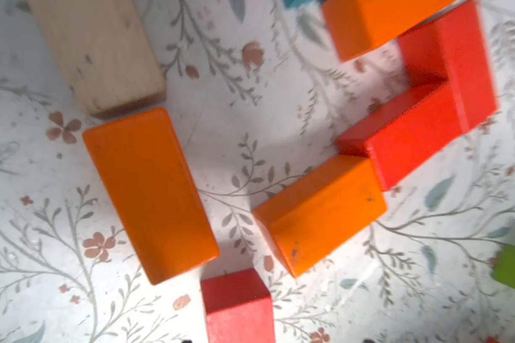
What length does the orange brick at (134,148) have, in centimeters? Answer: Approx. 5.8 cm
Depth check: which is nearer the camera, the orange brick at (134,148) or the red block at (238,300)? Answer: The orange brick
